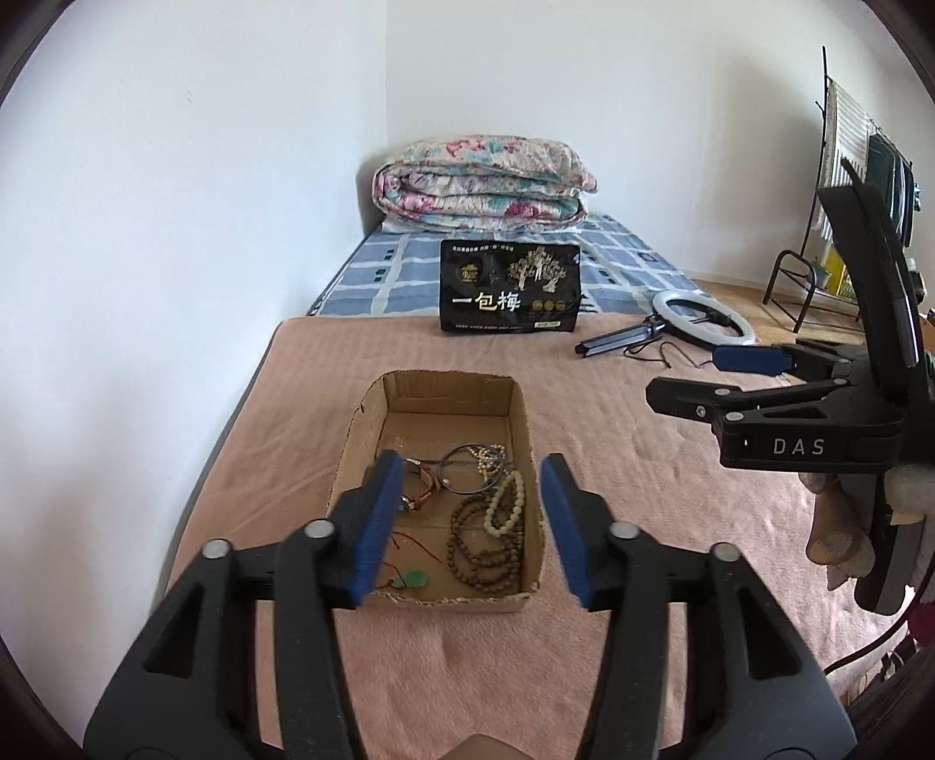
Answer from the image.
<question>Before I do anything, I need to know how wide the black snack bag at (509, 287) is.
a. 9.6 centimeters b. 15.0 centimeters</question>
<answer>b</answer>
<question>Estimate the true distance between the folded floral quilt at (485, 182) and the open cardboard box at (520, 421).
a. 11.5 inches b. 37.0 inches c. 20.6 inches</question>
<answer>b</answer>
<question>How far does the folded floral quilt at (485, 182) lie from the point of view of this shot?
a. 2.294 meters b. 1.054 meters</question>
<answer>b</answer>
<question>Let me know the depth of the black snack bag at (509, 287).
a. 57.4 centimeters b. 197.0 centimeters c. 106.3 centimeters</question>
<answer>a</answer>
